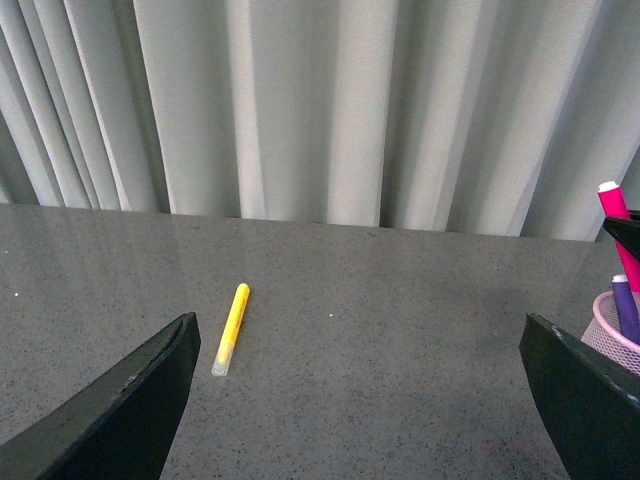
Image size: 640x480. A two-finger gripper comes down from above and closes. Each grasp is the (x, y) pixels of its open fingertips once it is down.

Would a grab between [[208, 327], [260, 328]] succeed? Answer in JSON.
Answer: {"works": true}

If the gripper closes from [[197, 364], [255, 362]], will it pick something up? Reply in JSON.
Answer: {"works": false, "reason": "slips"}

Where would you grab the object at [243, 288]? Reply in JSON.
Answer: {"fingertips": [[219, 323], [250, 326]]}

